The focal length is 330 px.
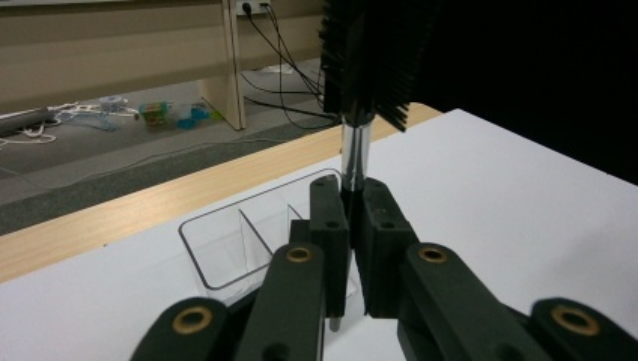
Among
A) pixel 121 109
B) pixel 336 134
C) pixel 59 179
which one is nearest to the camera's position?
pixel 336 134

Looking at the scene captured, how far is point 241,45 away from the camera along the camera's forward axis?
1.559 metres

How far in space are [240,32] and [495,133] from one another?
4.350 ft

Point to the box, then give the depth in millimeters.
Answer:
(226, 241), 237 millimeters

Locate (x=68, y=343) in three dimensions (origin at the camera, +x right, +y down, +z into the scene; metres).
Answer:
(-0.187, 0.123, 0.243)

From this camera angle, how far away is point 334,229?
79 millimetres

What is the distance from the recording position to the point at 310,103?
211.1 centimetres

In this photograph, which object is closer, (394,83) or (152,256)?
(394,83)

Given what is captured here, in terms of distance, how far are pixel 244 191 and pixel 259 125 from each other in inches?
59.73

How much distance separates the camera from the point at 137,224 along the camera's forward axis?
371 mm

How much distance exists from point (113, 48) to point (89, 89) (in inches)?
7.47

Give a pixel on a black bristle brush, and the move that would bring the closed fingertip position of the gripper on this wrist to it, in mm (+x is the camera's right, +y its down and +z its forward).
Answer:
(372, 51), offset (2, -37, -35)

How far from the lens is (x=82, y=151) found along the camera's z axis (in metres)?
1.547

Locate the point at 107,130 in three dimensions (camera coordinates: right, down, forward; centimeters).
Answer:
(-110.9, -26.4, 171.0)

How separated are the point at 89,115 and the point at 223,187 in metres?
1.867

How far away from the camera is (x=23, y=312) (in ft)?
0.862

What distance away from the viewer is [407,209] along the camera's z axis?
38.6 cm

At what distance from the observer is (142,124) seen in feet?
5.836

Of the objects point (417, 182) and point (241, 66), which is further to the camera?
point (241, 66)
